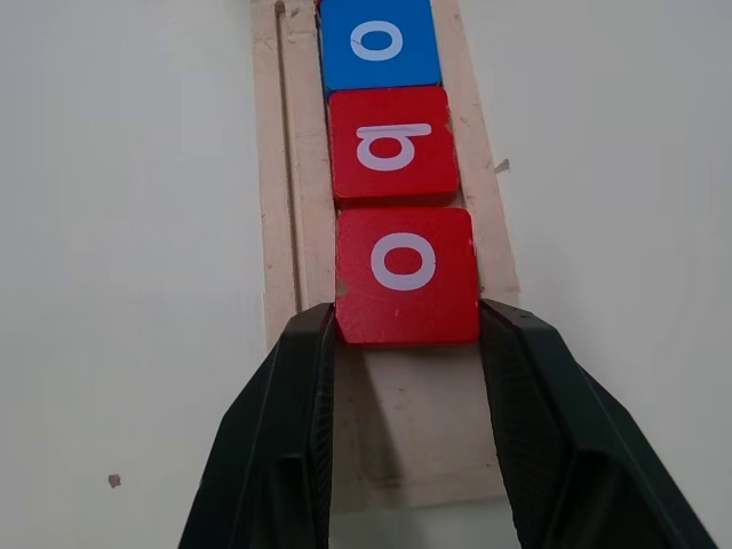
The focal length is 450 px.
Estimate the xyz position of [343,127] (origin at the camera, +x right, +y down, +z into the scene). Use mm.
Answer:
(-5, -40, 124)

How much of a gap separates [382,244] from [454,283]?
0.018 metres

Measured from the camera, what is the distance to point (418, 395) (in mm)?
106

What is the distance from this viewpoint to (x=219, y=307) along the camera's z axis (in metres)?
0.124

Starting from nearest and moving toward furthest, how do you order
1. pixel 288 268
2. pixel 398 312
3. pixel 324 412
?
1. pixel 324 412
2. pixel 398 312
3. pixel 288 268

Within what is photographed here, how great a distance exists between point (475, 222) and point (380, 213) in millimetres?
33

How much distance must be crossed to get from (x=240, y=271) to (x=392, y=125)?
0.058 meters

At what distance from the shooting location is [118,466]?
11.7cm

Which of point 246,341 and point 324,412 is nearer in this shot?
point 324,412

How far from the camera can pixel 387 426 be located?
10.4 centimetres

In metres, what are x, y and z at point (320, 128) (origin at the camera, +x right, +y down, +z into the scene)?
(-0.011, -0.042, 0.129)

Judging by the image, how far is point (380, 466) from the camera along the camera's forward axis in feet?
0.331

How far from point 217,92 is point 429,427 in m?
0.115

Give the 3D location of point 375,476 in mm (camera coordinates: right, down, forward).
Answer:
(3, 45, 100)

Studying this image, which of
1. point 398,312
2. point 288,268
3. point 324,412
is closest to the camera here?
point 324,412

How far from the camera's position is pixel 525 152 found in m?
0.133

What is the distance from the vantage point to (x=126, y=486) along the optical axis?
0.116 m

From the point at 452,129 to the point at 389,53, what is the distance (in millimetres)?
30

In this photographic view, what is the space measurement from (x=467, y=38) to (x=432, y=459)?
12.5cm

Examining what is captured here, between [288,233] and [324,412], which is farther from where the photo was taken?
[288,233]

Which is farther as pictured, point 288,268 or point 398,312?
point 288,268

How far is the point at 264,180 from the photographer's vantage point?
12.7cm

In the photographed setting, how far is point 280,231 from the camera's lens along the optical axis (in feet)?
0.405
